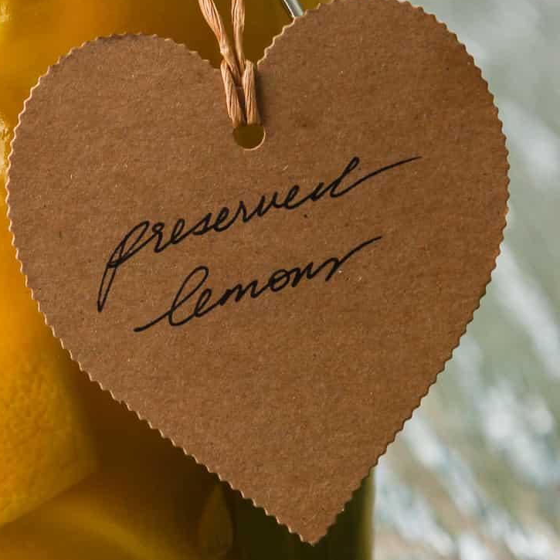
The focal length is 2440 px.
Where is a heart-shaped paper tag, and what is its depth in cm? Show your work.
Position in the image: (265, 238)
Edges: (35, 297), (506, 179)
Size in pixels = √((506 − 35)² + (297 − 179)²) = 486 px
Actual size ≈ 7.0 cm
Depth = focal length × actual size ÷ size in pixels = 2440 × 7.0 ÷ 486 = 35.1 cm
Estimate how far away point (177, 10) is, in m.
0.36
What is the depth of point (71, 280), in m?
0.35
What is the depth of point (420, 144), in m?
0.35
